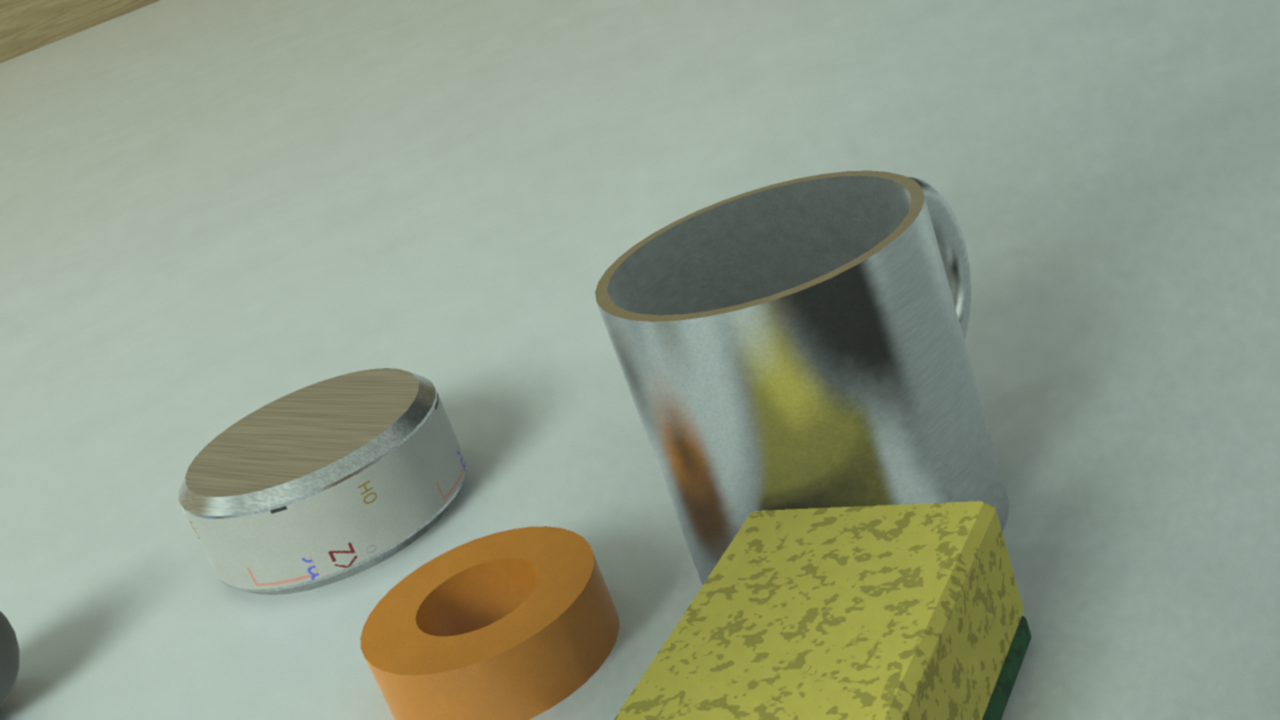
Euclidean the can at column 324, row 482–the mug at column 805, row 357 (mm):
175
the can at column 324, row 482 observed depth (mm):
436
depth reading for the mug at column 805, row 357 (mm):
319
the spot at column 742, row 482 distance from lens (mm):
335
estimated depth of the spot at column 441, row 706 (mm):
351
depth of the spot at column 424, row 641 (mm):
362
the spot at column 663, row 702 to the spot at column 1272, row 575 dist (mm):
130
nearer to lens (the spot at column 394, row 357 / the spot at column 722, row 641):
spot at column 722, row 641
